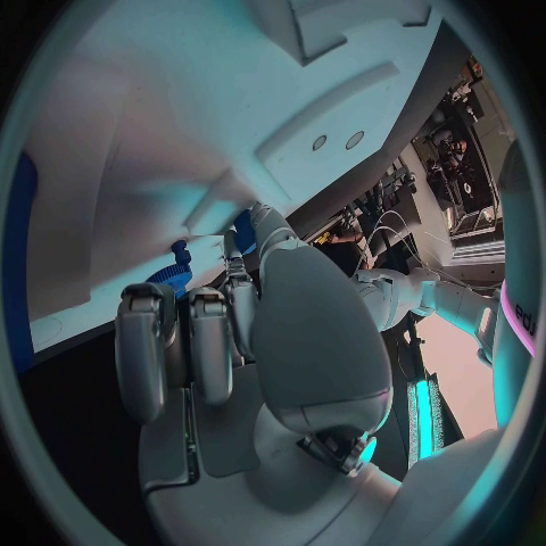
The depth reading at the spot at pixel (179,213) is 8.8 cm.
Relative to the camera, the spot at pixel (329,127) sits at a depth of 8.1 cm.
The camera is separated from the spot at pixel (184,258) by 11.6 cm.
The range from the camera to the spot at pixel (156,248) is 10.1 cm.
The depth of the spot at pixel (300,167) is 11.3 cm.
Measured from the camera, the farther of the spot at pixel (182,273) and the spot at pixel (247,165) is the spot at pixel (182,273).
